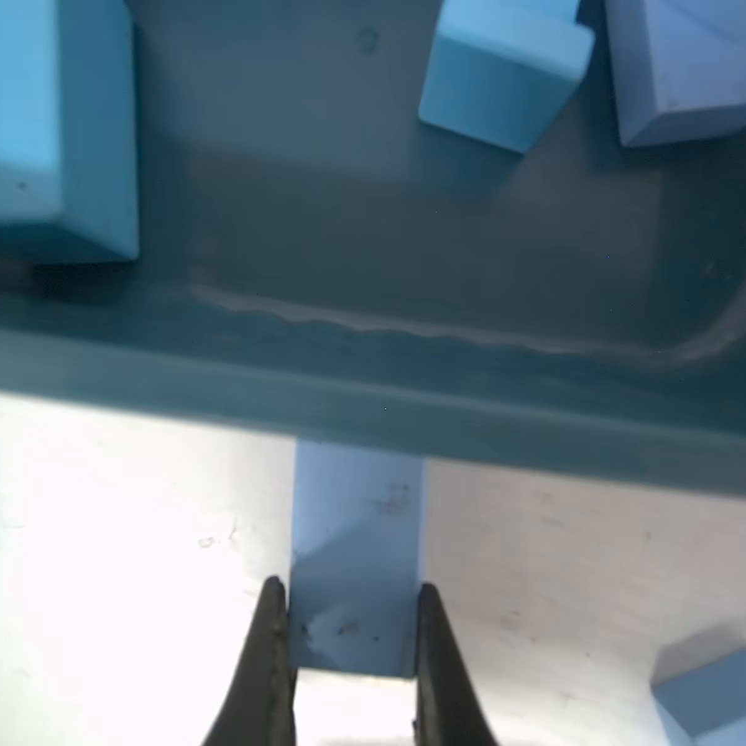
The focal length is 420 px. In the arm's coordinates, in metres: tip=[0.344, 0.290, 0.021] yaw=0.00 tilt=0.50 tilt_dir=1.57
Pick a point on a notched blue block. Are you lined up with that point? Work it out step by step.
Notched blue block: pixel (508, 63)
Going straight down, the gripper lands at: (365, 609)
Offset right in the image ≈ 0.026 m
Offset up in the image ≈ 0.106 m
Image right, in the arm's axes = (cos(yaw), sin(yaw)) = (cos(0.00), sin(0.00)) = (1.000, 0.000)
Image up, in the arm's axes = (-sin(yaw), cos(yaw)) = (0.000, 1.000)
Move = offset right · image right + offset up · image up = 0.026 · (1.000, 0.000) + 0.106 · (0.000, 1.000) = (0.026, 0.106) m
New position = tip + move = (0.344, 0.290) + (0.026, 0.106) = (0.370, 0.396) m
Length of the move = √(0.026² + 0.106²) = 0.109 m
Lined up (within 0.02 m)? 0.109 ≥ 0.02, so no
